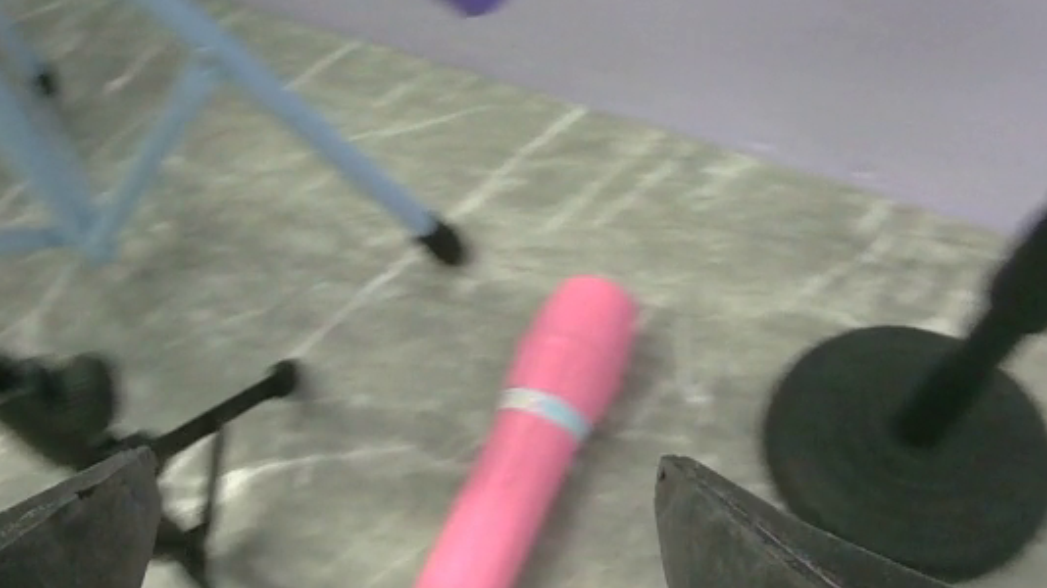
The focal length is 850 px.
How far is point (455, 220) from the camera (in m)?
0.440
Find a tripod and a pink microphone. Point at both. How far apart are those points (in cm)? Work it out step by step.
Tripod: at (918, 471), depth ≈ 32.7 cm
Pink microphone: at (577, 342), depth ≈ 34.6 cm
Difference across the image ≈ 13.9 cm
Depth difference = 34.6 − 32.7 = 1.9 cm
Total distance = √(difference across the image² + depth difference²) = √(13.9² + 1.9²) = 14.0 cm
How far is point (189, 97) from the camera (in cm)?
32.8
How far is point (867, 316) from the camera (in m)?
0.382
